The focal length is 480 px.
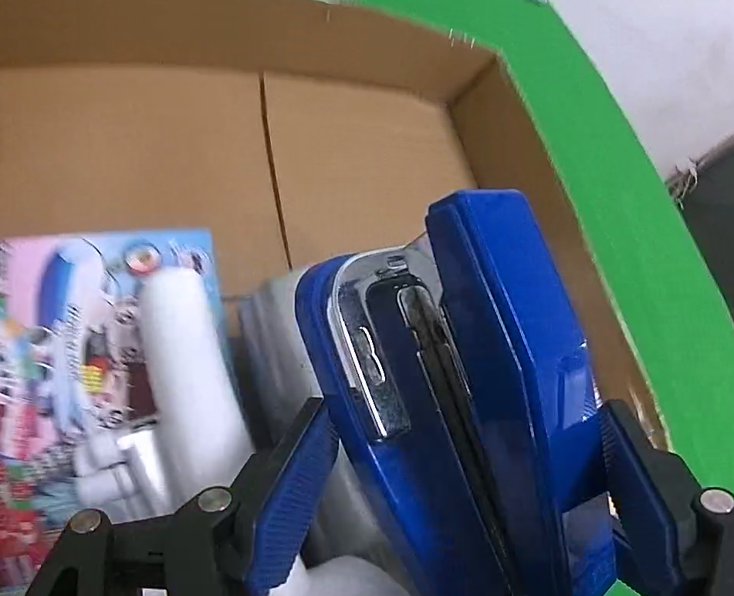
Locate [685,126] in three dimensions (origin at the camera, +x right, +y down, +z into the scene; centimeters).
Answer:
(134.3, -74.7, 161.3)

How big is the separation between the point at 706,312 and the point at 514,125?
0.407 meters

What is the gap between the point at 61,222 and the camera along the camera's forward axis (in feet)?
0.699

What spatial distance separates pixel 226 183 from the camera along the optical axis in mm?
272

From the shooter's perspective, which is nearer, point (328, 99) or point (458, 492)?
point (458, 492)

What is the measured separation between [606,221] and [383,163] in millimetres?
295

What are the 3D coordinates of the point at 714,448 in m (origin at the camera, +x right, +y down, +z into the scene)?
(0.364, 0.172, 0.395)

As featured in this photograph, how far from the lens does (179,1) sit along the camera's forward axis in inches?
9.19

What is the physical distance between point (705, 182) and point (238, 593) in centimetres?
271.4

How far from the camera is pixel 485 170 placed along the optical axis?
358 millimetres

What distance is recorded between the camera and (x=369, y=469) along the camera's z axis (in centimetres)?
11.1

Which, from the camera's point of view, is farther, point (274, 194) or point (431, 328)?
point (274, 194)

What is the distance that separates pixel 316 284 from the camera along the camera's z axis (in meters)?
0.122

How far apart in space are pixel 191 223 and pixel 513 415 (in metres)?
0.213

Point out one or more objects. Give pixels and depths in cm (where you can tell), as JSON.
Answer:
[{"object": "white bottle", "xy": [190, 361], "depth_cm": 13.8}, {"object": "colourful printed carton", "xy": [42, 361]}, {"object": "open brown cardboard box", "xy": [167, 146], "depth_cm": 26.2}]

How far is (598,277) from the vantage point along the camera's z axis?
28.0 centimetres

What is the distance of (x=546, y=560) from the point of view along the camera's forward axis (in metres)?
0.095
